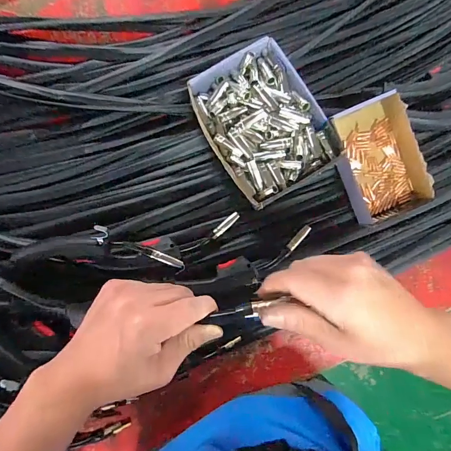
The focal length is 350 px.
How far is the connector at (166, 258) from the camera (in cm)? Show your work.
Endpoints: (145, 250), (184, 267)
Actual span ~ 7.0 cm
Apparent span = sqrt((184 - 145)**2 + (267 - 250)**2) = 43 px
Distance from the camera = focal length * actual span / apparent span = 350 * 7.0 / 43 = 57.0 cm
